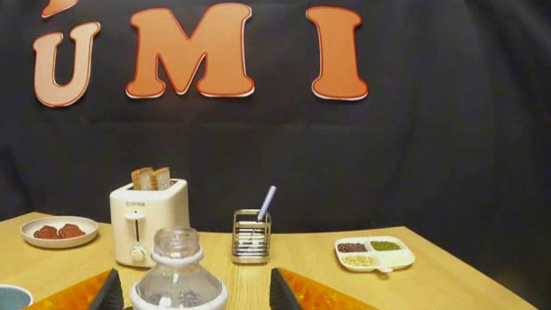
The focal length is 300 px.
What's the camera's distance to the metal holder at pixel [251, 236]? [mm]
about 483mm
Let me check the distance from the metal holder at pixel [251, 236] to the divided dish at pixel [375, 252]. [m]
about 0.228m
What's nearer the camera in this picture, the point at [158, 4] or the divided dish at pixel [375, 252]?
the divided dish at pixel [375, 252]
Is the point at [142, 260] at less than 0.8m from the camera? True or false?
true
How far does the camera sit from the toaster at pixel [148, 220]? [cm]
about 42.5cm
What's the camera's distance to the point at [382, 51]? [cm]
about 69.2cm
